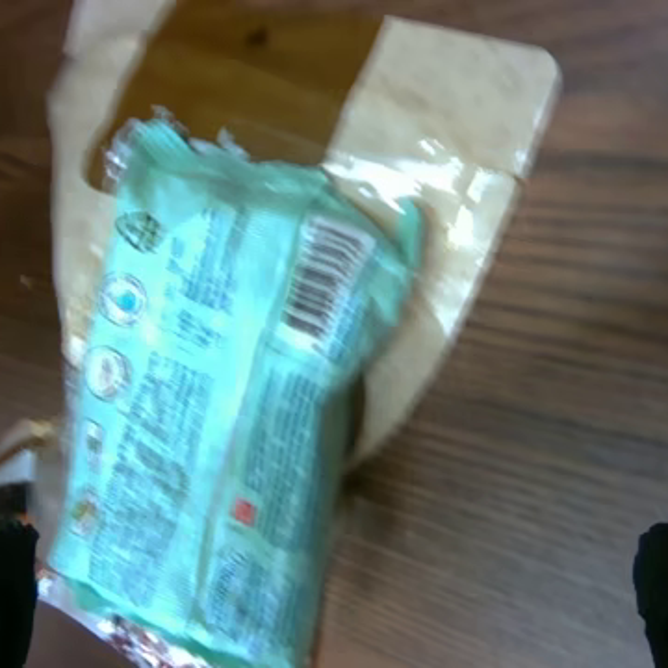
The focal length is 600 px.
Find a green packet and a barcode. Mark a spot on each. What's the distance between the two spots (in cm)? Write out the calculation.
Green packet: at (256, 281), depth ~ 13.7 cm
Barcode: at (336, 244), depth ~ 13.3 cm
Offset across the image ~ 2.0 cm
Depth offset = 13.7 - 13.3 = 0.4 cm
Straight-line distance = sqrt(offset across the image**2 + depth offset**2) = sqrt(2.0**2 + 0.4**2) = 2.0 cm
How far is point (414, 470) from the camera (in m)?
0.170
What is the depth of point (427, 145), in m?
0.141
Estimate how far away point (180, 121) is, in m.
0.159
